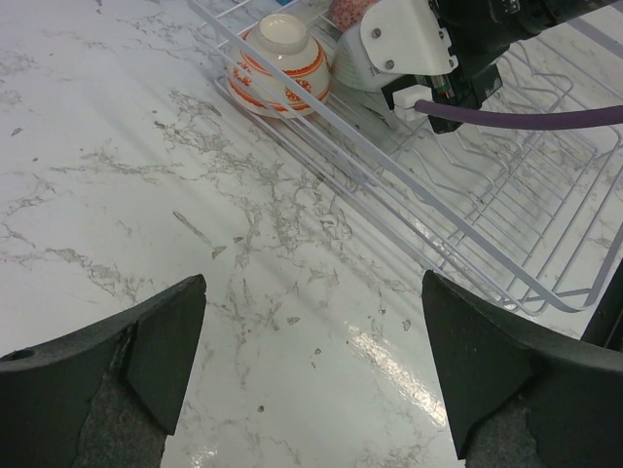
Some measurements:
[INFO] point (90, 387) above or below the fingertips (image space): Below.
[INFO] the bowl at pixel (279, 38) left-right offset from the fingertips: 3.3 cm to the left.
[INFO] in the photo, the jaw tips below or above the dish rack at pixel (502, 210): Below.
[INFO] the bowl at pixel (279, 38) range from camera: 35.6 cm.
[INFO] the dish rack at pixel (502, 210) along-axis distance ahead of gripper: 20.8 cm.
